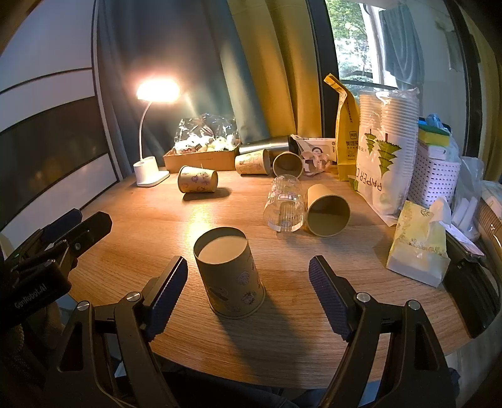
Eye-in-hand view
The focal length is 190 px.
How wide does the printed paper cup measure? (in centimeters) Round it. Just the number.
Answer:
5
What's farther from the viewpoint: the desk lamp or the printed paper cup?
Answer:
desk lamp
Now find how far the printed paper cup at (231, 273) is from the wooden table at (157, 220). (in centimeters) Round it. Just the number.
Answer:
29
